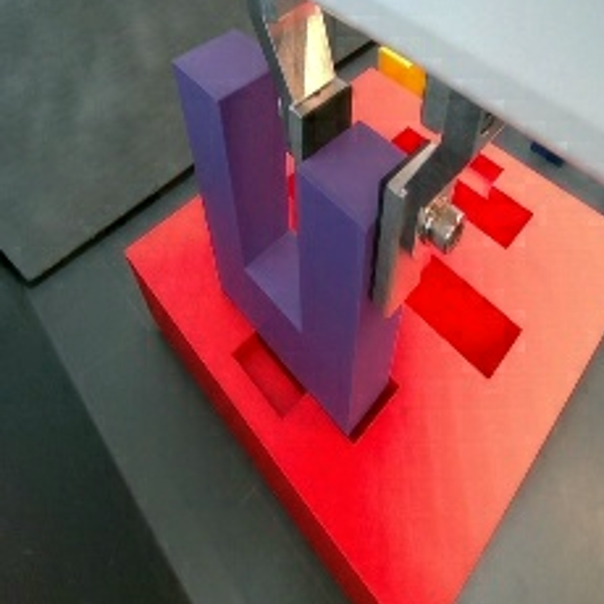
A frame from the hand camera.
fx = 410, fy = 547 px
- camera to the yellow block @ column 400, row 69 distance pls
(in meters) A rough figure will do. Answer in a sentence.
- The camera sees the yellow block @ column 400, row 69 at a depth of 0.39m.
